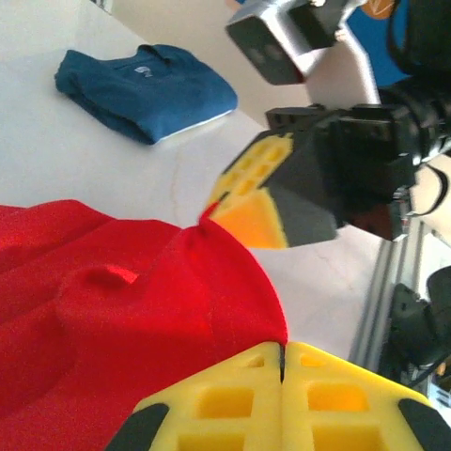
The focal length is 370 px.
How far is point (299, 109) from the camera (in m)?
0.221
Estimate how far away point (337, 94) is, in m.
0.202
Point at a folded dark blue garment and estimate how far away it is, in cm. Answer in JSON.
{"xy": [147, 85], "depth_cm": 50.0}
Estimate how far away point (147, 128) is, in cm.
46.0
